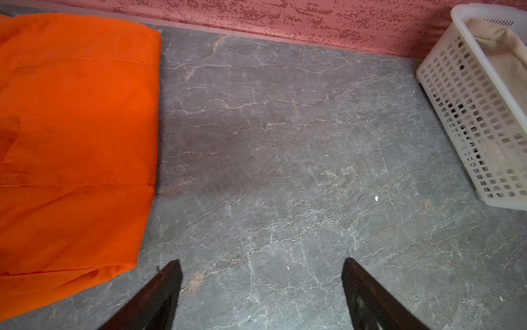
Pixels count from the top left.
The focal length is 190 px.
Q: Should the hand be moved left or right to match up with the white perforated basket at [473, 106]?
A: Right.
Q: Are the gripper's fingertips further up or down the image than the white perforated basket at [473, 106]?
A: Down.
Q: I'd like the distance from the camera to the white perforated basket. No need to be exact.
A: 12 in.
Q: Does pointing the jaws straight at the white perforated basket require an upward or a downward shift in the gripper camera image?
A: Up.
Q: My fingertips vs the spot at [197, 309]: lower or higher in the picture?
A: Higher.
